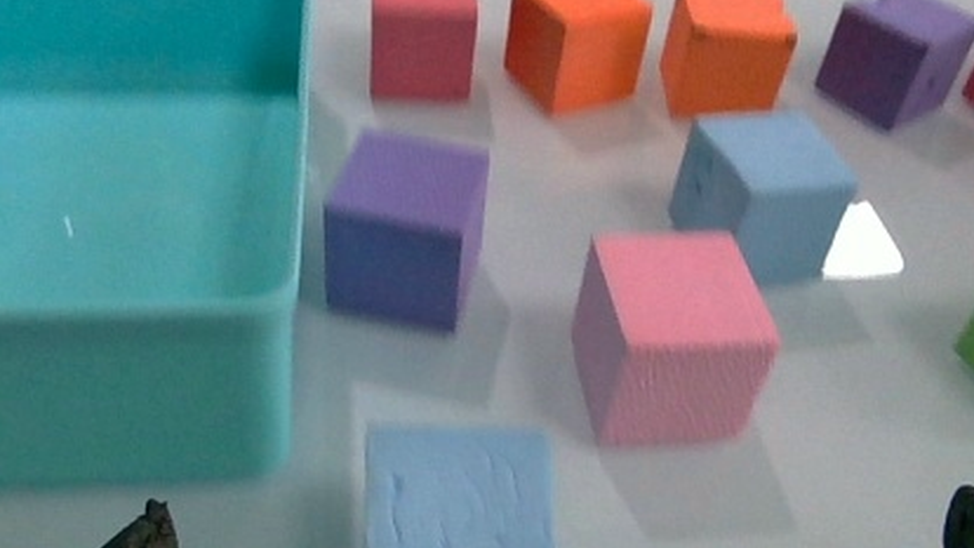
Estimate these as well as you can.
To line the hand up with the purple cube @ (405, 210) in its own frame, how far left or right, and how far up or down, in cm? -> left by 2.6 and down by 8.8
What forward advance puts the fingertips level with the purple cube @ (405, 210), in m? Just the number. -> 0.268
